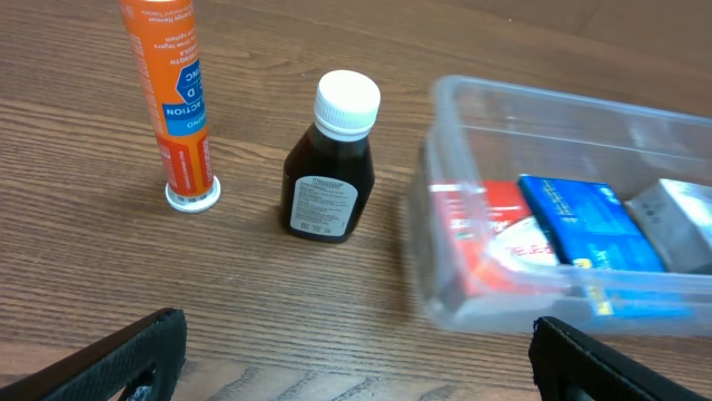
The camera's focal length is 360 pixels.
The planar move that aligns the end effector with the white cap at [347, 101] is 0.003 metres left and 0.042 metres up.
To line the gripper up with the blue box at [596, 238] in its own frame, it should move 0.156 metres right and 0.052 metres down.
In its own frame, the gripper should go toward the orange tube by 0.076 metres left and 0.074 metres up.
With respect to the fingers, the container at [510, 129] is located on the right.
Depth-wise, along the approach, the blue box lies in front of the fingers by 0.128 metres.
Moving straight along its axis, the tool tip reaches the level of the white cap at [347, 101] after 0.091 metres.
